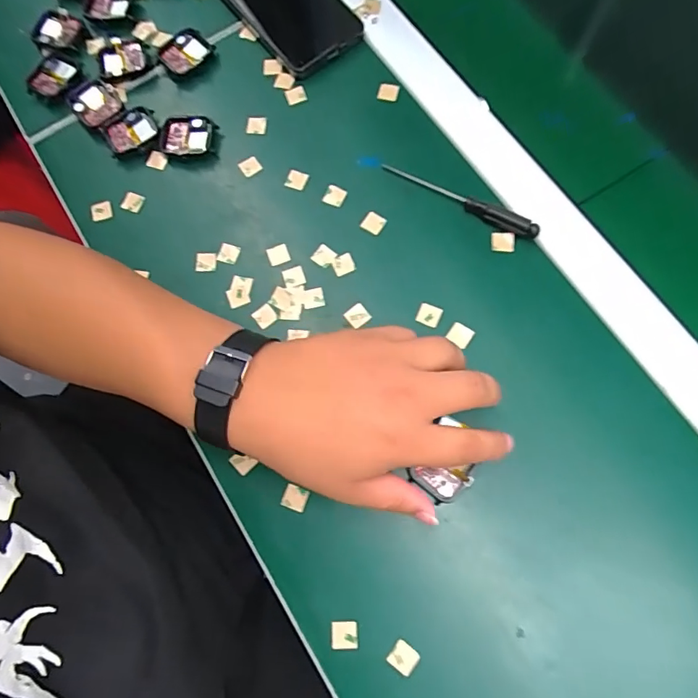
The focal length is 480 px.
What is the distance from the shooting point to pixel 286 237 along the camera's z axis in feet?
1.290

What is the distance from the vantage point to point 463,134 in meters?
0.414

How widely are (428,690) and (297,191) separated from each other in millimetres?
374

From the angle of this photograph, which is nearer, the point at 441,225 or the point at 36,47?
the point at 441,225

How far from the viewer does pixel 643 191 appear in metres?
0.383

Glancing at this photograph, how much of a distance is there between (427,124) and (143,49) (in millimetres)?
267

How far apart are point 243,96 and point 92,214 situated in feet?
0.543

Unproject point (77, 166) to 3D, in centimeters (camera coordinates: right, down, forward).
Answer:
(-23.2, -15.6, 41.4)

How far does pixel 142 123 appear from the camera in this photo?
416 millimetres

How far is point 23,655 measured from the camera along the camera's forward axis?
0.255m

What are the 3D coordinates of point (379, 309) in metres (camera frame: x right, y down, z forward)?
(0.024, -0.031, 0.377)

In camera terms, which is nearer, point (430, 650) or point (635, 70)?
point (430, 650)

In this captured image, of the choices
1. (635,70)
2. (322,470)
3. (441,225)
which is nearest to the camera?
(322,470)

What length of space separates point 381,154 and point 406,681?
387 mm

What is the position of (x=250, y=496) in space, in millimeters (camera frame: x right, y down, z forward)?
(-70, 105, 343)

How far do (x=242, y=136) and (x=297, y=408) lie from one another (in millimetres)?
277

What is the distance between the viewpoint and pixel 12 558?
257 mm

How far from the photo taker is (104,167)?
16.29 inches

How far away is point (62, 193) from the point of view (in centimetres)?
41.3

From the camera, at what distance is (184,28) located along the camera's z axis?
1.455 feet

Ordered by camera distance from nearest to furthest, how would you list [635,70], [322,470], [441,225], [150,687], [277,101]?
[322,470], [150,687], [441,225], [277,101], [635,70]

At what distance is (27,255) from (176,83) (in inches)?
8.86
